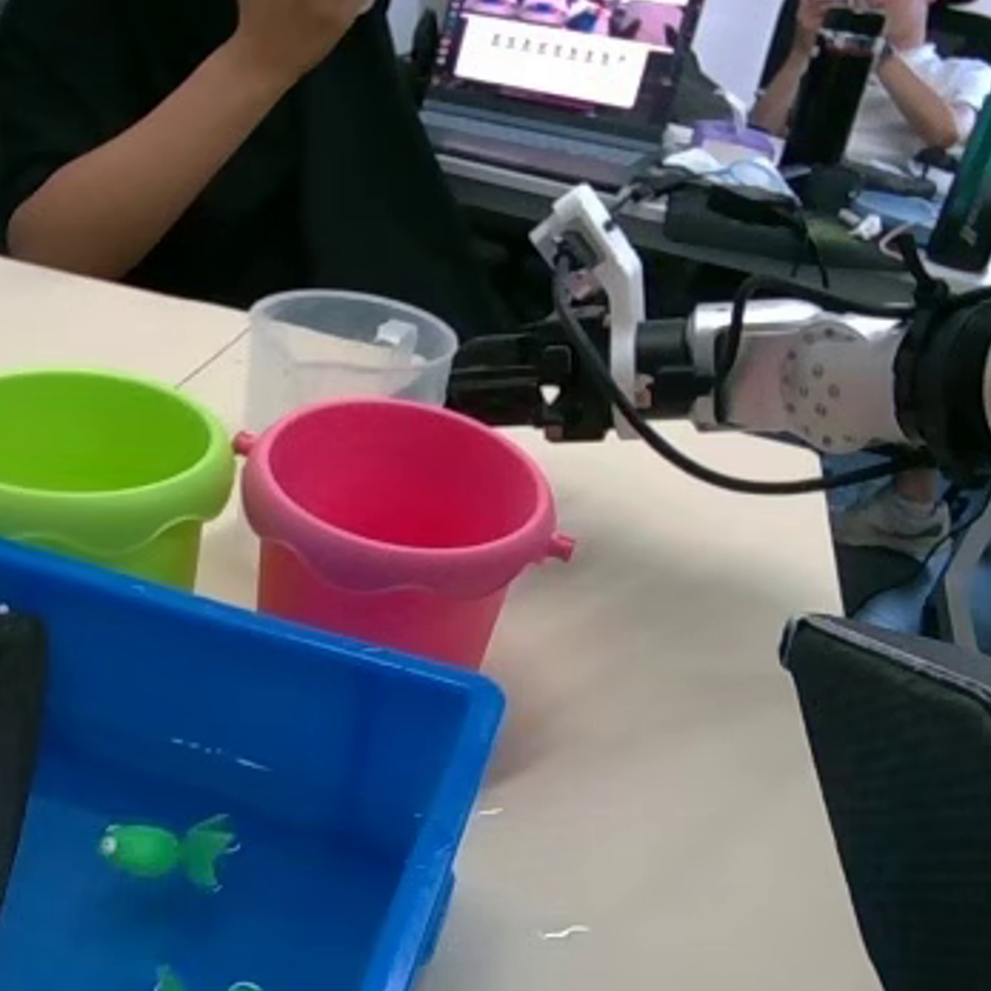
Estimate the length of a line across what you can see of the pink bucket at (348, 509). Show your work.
Real size ≈ 10.4 cm
Edge pixels: (244, 481), (539, 561)
Size in pixels = sqrt((539 - 244)^2 + (561 - 481)^2) = 306 px
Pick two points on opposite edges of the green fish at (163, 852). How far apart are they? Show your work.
Real size ≈ 3.7 cm
Edge pixels: (101, 852), (227, 852)
Size in pixels = 227 - 101 = 126 px
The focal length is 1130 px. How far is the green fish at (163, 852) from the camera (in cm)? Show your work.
Depth = focal length * real size / size in pixels = 1130 * 3.7 / 126 = 33.2 cm
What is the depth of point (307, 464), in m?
0.432
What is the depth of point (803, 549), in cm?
60.5
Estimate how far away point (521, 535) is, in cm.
37.9
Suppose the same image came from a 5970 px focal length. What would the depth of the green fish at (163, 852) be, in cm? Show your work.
Depth = focal length * real size / size in pixels = 5970 * 3.7 / 126 = 175.3 cm
